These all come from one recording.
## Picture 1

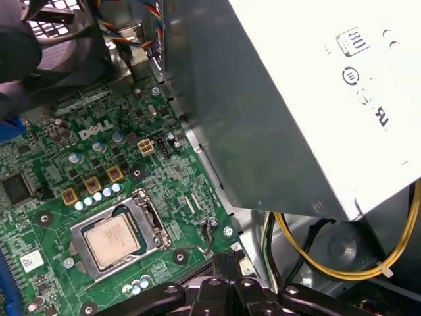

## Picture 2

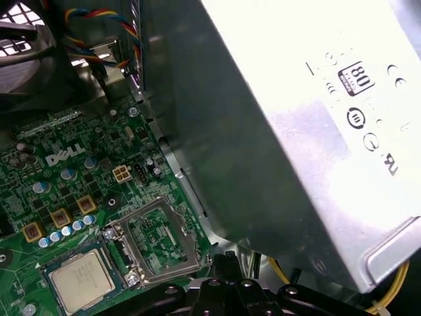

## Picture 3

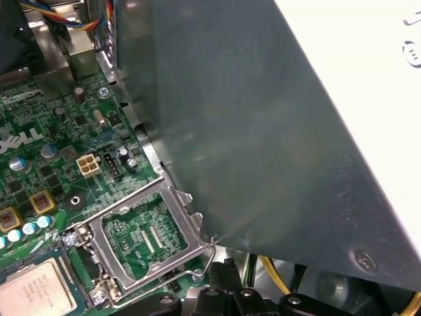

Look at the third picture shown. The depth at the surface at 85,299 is 14.7 cm.
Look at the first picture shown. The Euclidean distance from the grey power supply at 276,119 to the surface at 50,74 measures 13.5 cm.
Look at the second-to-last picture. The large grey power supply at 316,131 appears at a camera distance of 7.2 cm.
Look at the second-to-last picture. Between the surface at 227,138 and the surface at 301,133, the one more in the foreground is the surface at 301,133.
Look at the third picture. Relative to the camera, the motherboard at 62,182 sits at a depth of 16.1 cm.
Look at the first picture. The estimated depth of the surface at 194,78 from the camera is 15.6 cm.
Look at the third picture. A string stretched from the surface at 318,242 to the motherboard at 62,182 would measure 14.6 cm.
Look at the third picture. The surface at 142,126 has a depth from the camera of 19.0 cm.
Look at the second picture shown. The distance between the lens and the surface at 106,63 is 15.8 cm.
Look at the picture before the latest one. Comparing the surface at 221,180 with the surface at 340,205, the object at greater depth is the surface at 221,180.
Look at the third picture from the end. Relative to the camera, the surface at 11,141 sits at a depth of 19.8 cm.
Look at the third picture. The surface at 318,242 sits 7.2 cm from the camera.
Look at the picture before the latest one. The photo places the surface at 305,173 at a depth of 7.0 cm.
